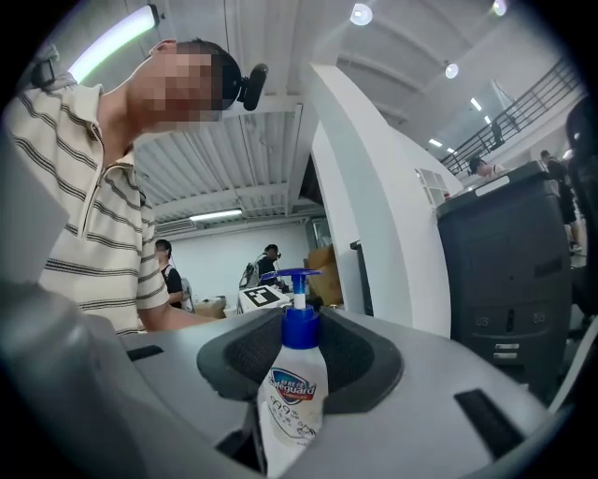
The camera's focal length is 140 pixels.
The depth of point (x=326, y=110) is 62cm.
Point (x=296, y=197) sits 301cm from the camera.
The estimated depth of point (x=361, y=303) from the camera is 120cm.
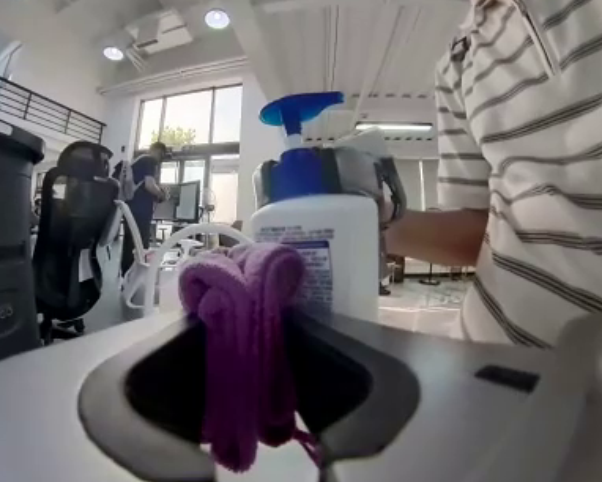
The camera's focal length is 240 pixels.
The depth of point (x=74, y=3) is 190cm.
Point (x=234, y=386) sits 9cm from the camera.
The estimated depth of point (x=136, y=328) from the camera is 7cm.
